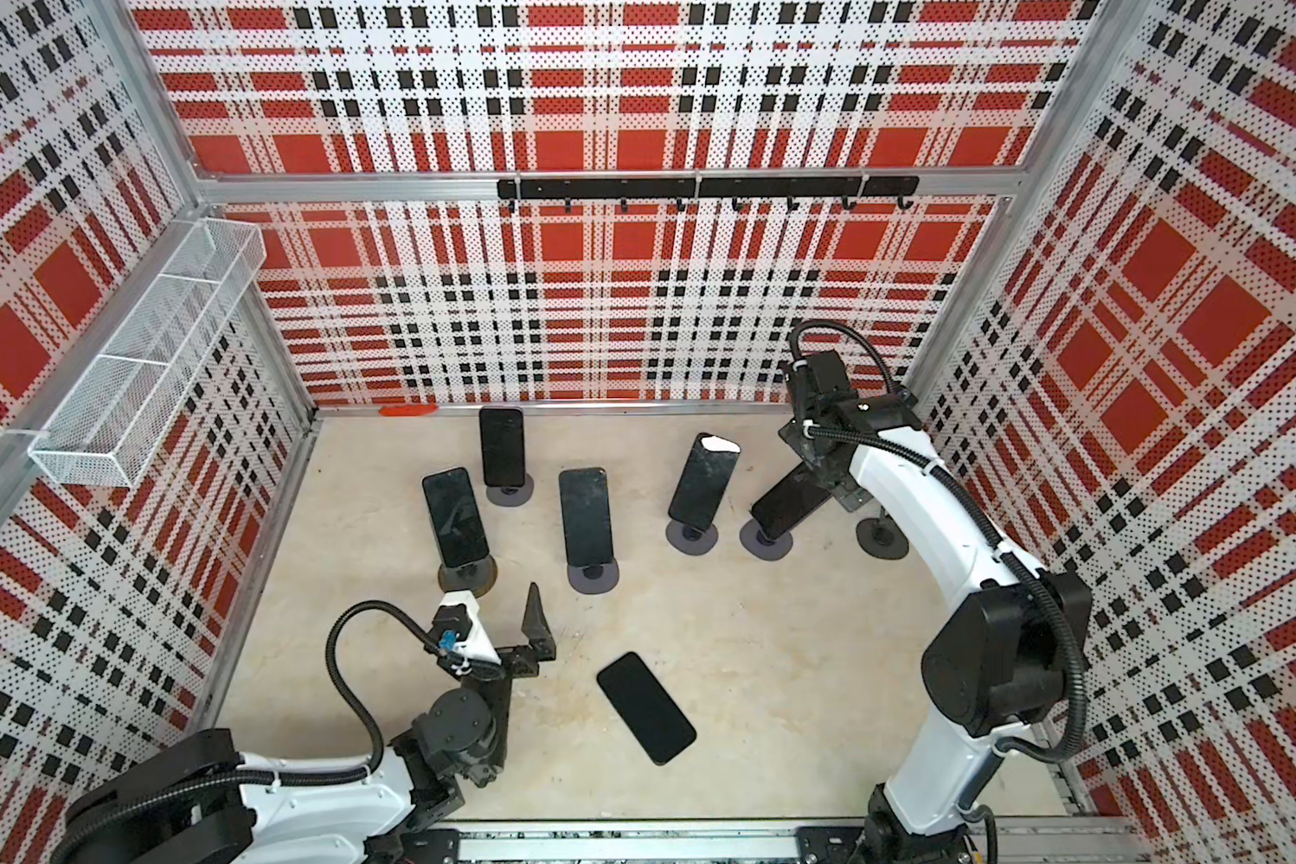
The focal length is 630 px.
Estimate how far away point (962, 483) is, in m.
1.10
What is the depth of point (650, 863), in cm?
75.9
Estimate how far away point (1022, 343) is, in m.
0.95
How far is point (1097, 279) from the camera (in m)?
0.81
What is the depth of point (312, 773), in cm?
52.4
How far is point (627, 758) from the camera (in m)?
0.83
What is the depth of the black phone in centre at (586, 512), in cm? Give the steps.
True span ≈ 13.7 cm
Endpoints: (581, 466), (590, 558)
Span in pixels = √((590 − 581)² + (558 − 466)²) = 92 px
Distance = focal length × true span ÷ span in pixels = 630 × 13.7 ÷ 92 = 93.8 cm
